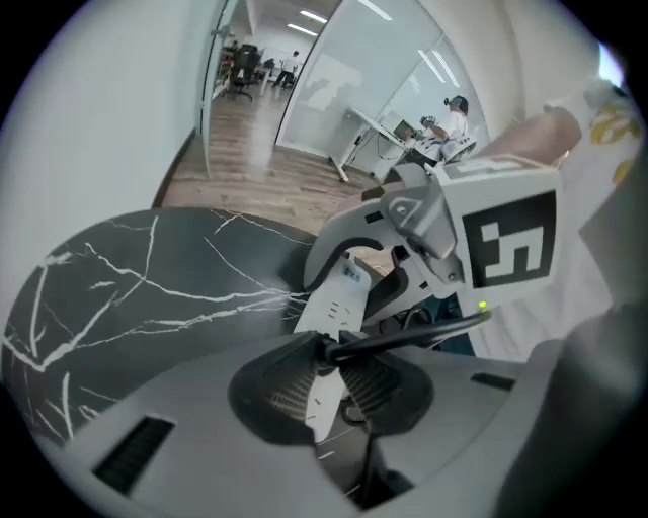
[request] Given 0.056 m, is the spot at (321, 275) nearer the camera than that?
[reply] No
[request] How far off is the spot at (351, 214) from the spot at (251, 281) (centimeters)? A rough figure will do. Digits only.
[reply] 11
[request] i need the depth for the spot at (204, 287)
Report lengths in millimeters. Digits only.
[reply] 116
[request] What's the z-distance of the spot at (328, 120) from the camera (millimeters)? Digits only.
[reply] 1462
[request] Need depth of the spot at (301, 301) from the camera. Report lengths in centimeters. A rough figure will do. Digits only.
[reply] 16
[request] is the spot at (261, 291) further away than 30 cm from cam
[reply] No
